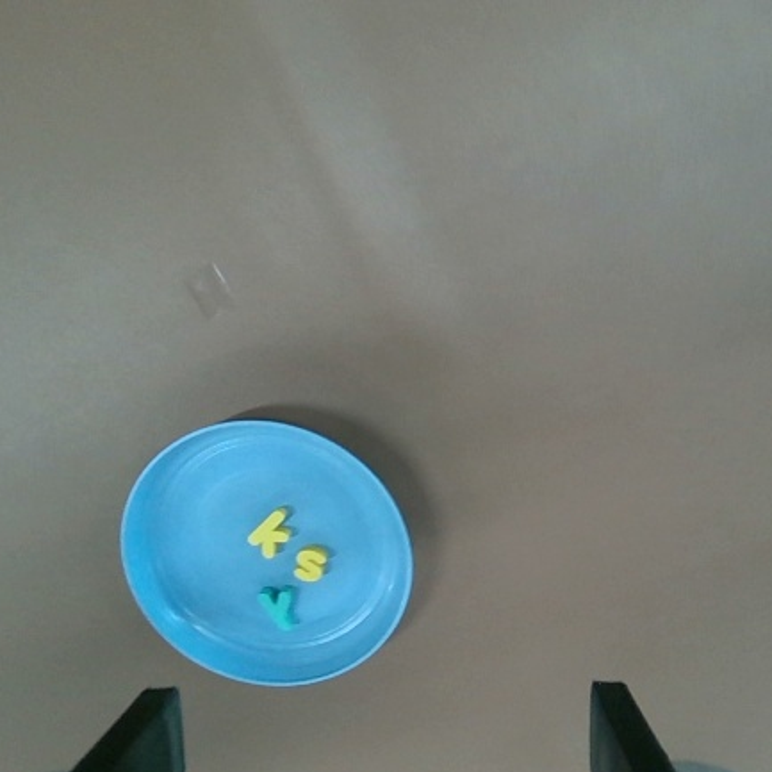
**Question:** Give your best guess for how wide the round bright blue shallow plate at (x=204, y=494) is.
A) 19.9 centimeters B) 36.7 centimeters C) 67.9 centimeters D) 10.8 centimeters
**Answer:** A)

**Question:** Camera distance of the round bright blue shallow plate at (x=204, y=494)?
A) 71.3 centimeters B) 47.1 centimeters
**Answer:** B)

